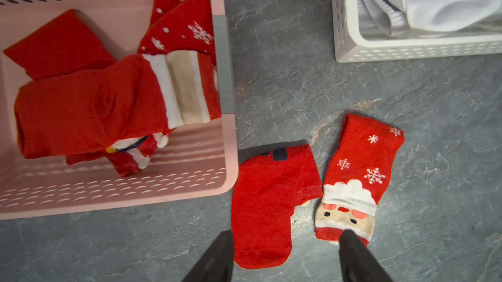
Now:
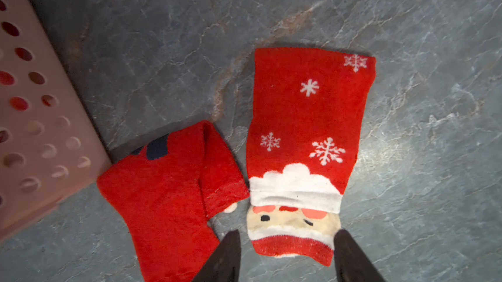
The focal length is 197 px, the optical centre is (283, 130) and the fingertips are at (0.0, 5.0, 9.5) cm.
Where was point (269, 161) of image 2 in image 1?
[340, 175]
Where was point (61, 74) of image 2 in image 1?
[233, 100]
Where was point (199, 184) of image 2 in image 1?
[299, 181]
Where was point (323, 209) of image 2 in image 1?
[366, 212]
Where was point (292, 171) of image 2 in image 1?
[353, 184]
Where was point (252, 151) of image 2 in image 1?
[332, 167]
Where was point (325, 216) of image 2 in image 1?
[365, 217]
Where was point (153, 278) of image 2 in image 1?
[235, 250]
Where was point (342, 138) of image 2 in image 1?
[384, 169]
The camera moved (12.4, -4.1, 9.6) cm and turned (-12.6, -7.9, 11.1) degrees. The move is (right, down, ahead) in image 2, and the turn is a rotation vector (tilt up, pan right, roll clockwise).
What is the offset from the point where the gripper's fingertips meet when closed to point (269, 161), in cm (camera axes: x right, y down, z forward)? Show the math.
Same point in image 1: (340, 175)
Lens distortion: small
With the camera's turn undone = (340, 175) rotated by (12.6, 7.9, -11.1) degrees = (373, 118)
Parallax in x = 373 - 269 = 104 px
Pixels from centre = 373 - 283 = 90 px
Depth = (focal length * move right - pixels from centre * move ahead) / parallax = (197 * 12.4 - 90 * 9.6) / 104 = (2442.8 - 864) / 104 = 1578.8 / 104 = 15.2 cm
Right of the camera ≈ -1.0 cm
Down from the camera ≈ 2.2 cm
From the fingertips = (right, down, depth) - fingertips = (-1.0, 2.2, 15.2) - (0.0, 5.0, 9.5) = (-1.0, -2.8, 5.7) cm
Between the fingers? no
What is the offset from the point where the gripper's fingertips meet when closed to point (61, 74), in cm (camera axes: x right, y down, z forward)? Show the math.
Same point in image 1: (233, 100)
Lens distortion: small
With the camera's turn undone = (233, 100) rotated by (12.6, 7.9, -11.1) degrees = (250, 63)
Parallax in x = 250 - 61 = 189 px
Pixels from centre = 250 - 283 = -33 px
Depth = (focal length * move right - pixels from centre * move ahead) / parallax = (197 * 12.4 - (-33) * 9.6) / 189 = (2442.8 - (-316.8)) / 189 = 2759.6 / 189 = 14.6 cm
Right of the camera ≈ -16.5 cm
Down from the camera ≈ -3.9 cm
From the fingertips = (right, down, depth) - fingertips = (-16.5, -3.9, 14.6) - (0.0, 5.0, 9.5) = (-16.5, -8.9, 5.1) cm
Between the fingers? no
